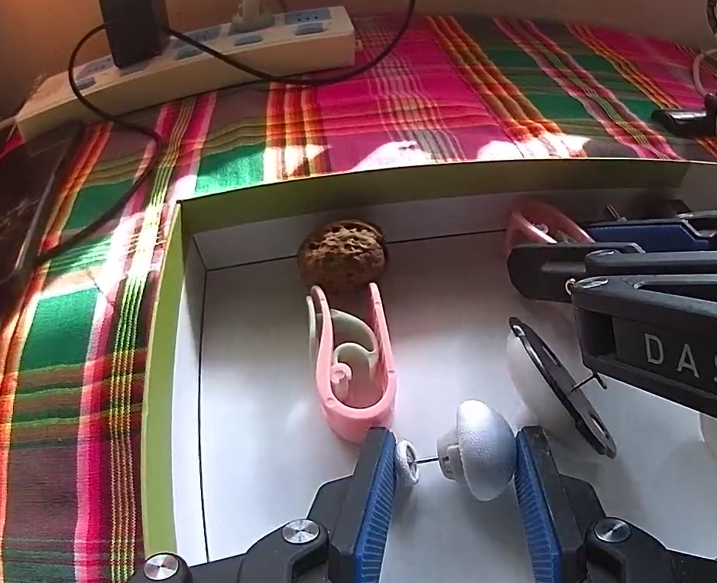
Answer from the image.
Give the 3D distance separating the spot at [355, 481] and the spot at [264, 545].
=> 2.6 centimeters
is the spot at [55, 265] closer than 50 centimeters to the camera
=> yes
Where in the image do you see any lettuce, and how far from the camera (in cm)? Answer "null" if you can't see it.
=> null
